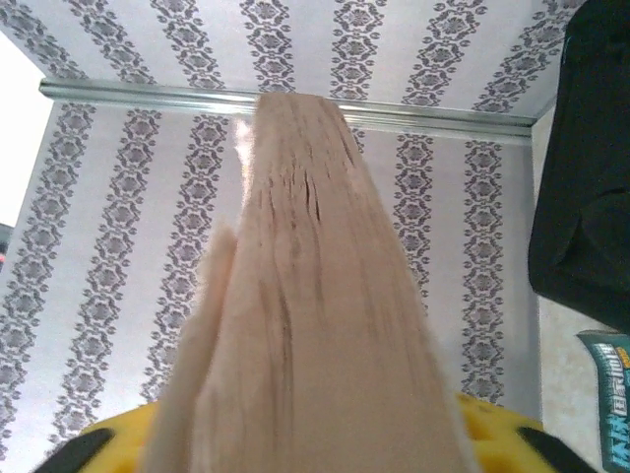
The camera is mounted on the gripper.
Input: Along the viewing direction, how far away is point x=245, y=237?
Output: about 0.085 m
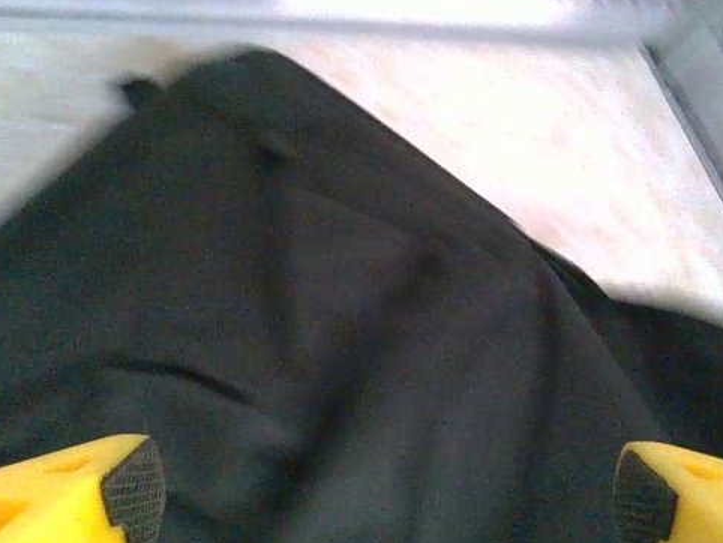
Input: Along the viewing direction, how far away is point x=227, y=144?
Output: about 0.324 m
